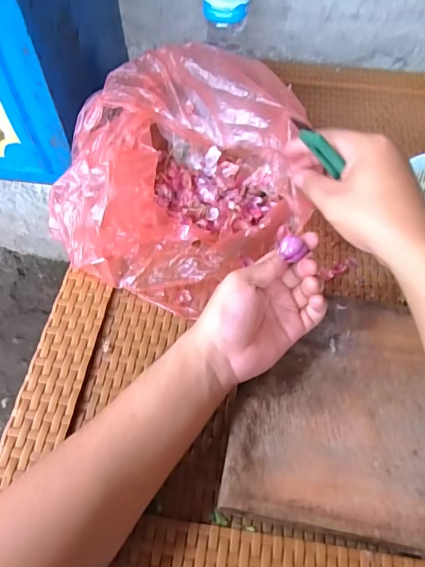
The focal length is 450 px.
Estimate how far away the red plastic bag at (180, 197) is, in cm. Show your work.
Opposite edges: (188, 43), (187, 318)
Physical size ~ 32.7 cm
Apparent size = sqrt((188 - 187)**2 + (318 - 43)**2) = 275 px
Distance = focal length * physical size / apparent size = 450 * 32.7 / 275 = 53.5 cm
